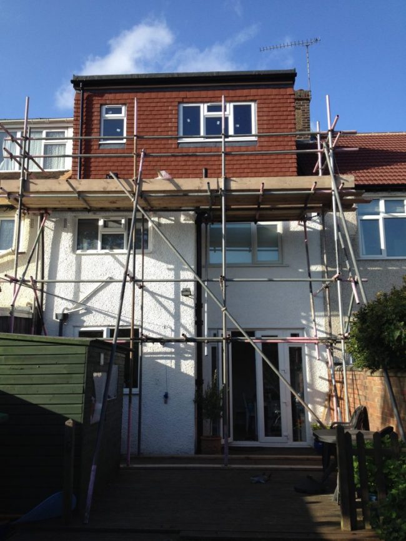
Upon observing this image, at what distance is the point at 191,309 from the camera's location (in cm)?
1037

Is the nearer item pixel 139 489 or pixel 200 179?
pixel 139 489

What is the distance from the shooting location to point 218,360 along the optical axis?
34.8ft

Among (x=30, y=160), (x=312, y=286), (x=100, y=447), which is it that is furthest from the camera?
(x=30, y=160)

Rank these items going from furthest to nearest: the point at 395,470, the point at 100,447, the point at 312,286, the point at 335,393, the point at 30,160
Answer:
1. the point at 30,160
2. the point at 312,286
3. the point at 335,393
4. the point at 100,447
5. the point at 395,470

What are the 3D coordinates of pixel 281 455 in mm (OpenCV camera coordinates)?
(1408, 3331, 9234)

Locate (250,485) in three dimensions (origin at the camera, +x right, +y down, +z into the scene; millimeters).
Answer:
(663, 3030, 7230)

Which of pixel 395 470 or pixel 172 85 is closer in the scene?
pixel 395 470

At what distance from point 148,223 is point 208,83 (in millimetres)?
3631

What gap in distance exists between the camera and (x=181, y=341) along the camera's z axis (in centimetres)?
926

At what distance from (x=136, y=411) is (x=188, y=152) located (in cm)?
559

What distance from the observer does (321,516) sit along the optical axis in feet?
18.8

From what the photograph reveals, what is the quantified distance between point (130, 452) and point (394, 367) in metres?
5.41

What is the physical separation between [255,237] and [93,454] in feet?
20.6

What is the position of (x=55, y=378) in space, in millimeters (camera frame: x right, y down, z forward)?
(-1762, 1294, 6160)

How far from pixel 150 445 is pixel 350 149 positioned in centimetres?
658

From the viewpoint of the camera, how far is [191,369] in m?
10.1

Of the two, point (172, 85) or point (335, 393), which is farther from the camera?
point (172, 85)

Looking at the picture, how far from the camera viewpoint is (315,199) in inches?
395

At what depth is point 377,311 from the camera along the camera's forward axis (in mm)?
6617

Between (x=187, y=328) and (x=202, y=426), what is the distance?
194 centimetres

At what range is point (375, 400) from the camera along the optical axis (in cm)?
743

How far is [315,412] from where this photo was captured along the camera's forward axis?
10.2 metres
